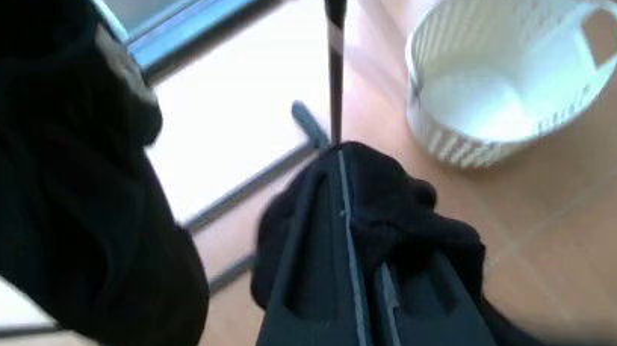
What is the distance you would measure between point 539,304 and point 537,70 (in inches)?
23.55

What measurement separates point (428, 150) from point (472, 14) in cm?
34.6

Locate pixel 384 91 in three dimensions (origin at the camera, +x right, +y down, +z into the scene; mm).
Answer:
(213, -230, 1409)

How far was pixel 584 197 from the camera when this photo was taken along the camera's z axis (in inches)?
51.54

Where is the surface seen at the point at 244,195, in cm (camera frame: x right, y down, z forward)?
(-17.4, 6.1, 132.6)

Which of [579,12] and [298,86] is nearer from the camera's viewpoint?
[579,12]

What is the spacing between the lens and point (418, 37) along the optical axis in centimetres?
111.2

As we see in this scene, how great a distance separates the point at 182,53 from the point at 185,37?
0.169 ft

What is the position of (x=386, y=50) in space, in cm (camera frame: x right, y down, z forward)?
(22.2, -35.3, 144.5)

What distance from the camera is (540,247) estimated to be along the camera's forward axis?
1276 millimetres

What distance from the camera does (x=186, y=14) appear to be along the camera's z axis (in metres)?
1.390

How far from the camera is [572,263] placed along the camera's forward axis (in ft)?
4.136

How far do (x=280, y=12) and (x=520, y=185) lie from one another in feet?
2.736

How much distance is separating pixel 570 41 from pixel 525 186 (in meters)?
0.385

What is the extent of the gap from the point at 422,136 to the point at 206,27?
0.661 metres

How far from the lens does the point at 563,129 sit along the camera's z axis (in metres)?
1.363

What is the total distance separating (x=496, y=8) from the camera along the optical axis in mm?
1196

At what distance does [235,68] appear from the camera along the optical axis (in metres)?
1.423

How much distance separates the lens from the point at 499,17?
1.222m
